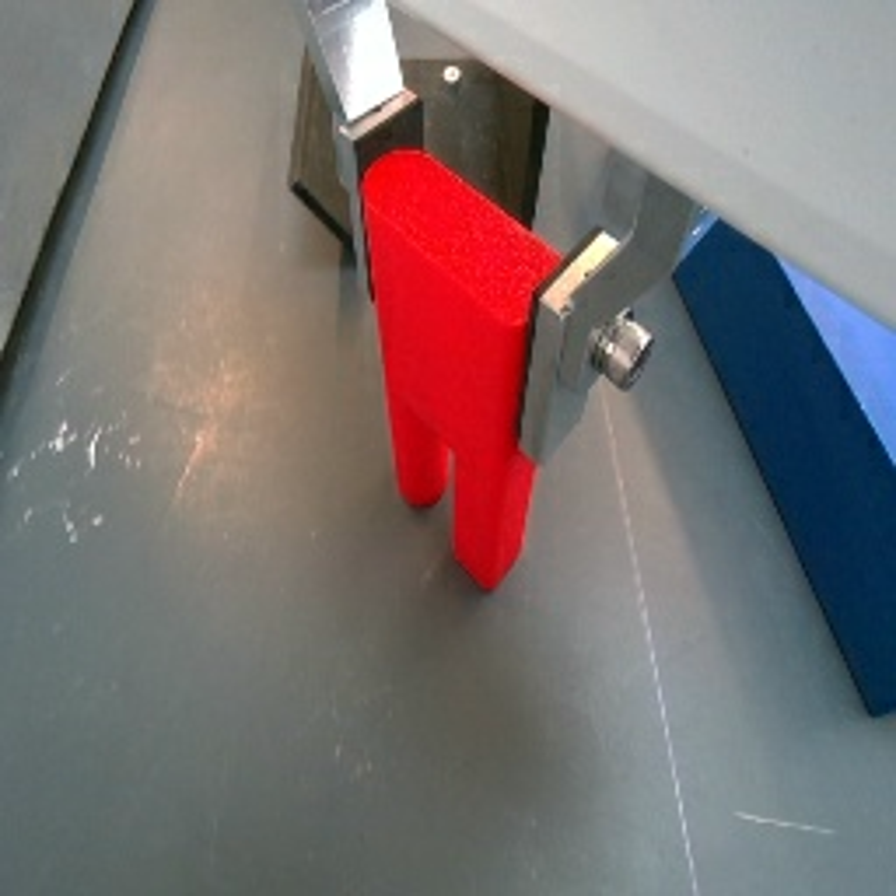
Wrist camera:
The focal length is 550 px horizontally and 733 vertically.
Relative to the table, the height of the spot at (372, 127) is one hundred two millimetres.
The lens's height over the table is one hundred eighty-five millimetres.
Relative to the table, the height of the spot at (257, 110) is zero millimetres.
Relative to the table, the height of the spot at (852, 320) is forty-nine millimetres.
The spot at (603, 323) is one hundred two millimetres above the table.
